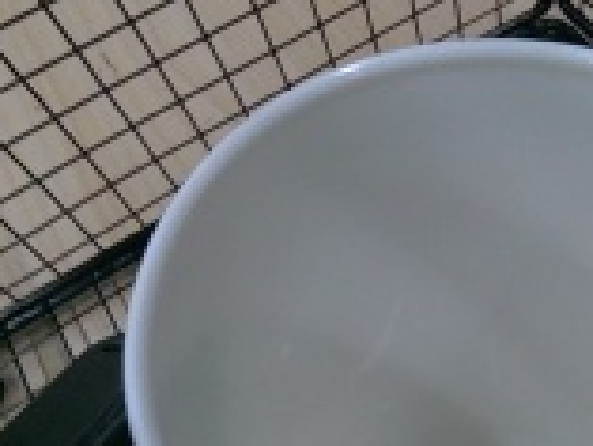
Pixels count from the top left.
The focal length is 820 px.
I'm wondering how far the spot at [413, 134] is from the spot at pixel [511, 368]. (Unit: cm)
around 4.1 centimeters

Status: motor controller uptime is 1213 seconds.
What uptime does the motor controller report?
The motor controller reports an uptime of 1213 seconds.

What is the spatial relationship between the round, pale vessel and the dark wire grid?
The round, pale vessel is next to or above the dark wire grid.

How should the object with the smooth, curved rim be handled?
It should be gripped gently and kept steady, in case it is breakable.

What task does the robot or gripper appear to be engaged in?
Possibly handling a round vessel

